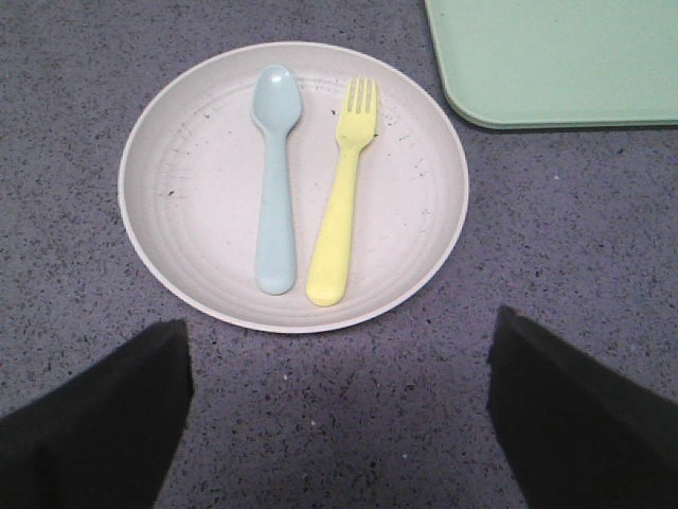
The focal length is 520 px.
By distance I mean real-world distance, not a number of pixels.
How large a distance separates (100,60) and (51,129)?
0.064m

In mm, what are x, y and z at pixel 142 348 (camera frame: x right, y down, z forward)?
(-37, 22, 97)

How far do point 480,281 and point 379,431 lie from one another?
0.102 meters

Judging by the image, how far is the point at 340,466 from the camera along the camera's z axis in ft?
0.814

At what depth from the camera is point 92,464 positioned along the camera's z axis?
0.075m

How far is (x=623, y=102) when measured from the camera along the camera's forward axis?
1.200ft

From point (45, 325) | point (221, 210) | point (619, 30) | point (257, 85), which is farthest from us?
point (619, 30)

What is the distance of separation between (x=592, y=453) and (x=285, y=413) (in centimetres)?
20.0

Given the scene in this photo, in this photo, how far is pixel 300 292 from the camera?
29.0 cm

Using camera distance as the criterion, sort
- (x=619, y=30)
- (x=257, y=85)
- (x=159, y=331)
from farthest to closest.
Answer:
(x=619, y=30)
(x=257, y=85)
(x=159, y=331)

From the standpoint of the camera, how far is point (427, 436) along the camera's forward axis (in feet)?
0.842

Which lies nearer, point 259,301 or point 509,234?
point 259,301

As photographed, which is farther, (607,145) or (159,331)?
(607,145)

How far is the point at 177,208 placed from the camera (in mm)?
309

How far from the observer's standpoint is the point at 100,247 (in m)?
0.298

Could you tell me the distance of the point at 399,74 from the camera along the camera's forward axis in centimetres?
33.8

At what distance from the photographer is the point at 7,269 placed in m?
0.286

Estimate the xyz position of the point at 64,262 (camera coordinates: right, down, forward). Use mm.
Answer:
(-153, 18, 291)

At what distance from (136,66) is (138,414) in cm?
32.9

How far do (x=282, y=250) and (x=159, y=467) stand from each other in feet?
0.658

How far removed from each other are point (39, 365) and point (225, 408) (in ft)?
0.316

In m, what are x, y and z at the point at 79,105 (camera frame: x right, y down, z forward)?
(-0.171, -0.082, 0.344)
